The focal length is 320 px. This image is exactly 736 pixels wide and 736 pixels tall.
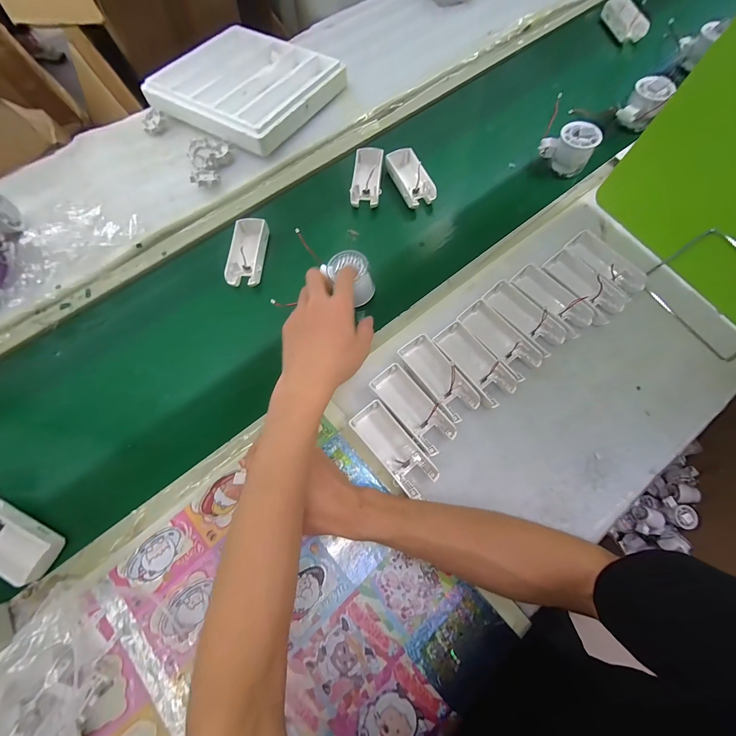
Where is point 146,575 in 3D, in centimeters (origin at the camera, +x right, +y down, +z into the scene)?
(-23.0, 21.6, 33.1)

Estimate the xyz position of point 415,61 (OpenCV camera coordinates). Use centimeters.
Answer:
(9.1, -59.5, 61.7)

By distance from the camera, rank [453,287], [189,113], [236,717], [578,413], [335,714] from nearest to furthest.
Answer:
[236,717], [335,714], [578,413], [453,287], [189,113]

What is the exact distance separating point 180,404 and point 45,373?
0.593 ft

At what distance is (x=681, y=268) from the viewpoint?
1.468 ft

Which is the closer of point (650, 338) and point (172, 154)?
point (650, 338)

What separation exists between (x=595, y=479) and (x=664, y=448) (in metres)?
0.088

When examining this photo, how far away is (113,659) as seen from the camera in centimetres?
30.8

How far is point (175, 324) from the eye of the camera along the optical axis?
1.534ft

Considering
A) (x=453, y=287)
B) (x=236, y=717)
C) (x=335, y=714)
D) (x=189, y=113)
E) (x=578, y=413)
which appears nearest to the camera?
(x=236, y=717)

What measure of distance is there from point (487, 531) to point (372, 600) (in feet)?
0.455

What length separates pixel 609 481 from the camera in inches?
14.05

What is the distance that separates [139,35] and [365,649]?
112.4 cm

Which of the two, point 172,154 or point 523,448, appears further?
point 172,154

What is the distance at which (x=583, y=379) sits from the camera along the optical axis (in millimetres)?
402

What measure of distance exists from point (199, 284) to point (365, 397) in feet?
1.024

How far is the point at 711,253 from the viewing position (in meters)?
0.398

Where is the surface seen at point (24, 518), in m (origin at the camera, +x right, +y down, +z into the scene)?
(-0.381, 0.167, 0.352)

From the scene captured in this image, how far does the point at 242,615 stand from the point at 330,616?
0.472 ft

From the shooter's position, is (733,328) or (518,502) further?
(733,328)

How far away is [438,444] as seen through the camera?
37.6 cm

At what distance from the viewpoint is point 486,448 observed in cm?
37.3

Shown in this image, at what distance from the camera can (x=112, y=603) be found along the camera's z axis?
1.058ft
